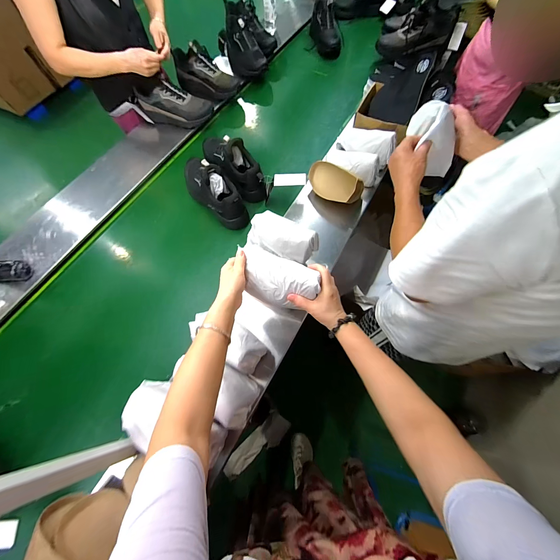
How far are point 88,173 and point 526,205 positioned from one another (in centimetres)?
124.2

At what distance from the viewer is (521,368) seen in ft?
3.004

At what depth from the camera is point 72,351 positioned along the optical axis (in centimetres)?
70.8

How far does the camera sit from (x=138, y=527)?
22.5cm

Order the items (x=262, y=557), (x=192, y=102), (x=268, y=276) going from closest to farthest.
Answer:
(x=262, y=557)
(x=268, y=276)
(x=192, y=102)

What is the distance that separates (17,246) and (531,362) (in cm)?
182.7

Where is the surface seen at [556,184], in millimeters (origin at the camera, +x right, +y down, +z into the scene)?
(211, -72, 188)

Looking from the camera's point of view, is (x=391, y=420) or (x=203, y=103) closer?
(x=391, y=420)

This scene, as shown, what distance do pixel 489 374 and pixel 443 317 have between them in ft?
3.134

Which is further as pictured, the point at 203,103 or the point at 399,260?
the point at 203,103

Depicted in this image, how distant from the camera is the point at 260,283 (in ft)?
1.654

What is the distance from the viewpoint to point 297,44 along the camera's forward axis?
1322 mm

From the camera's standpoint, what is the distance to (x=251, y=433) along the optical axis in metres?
1.175

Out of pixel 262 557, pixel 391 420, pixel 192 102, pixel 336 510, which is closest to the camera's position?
pixel 262 557

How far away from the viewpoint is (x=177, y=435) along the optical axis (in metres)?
0.315

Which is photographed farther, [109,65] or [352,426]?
[352,426]

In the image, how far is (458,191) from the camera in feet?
0.904

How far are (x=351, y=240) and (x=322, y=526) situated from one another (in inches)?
39.01

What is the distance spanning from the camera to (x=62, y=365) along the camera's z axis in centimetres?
68.8

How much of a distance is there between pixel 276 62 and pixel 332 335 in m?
1.512

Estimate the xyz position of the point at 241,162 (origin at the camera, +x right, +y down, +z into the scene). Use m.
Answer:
(-0.140, -0.423, 0.889)

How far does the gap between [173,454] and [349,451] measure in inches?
45.14

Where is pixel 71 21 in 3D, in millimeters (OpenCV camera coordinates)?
(-663, -820, 784)
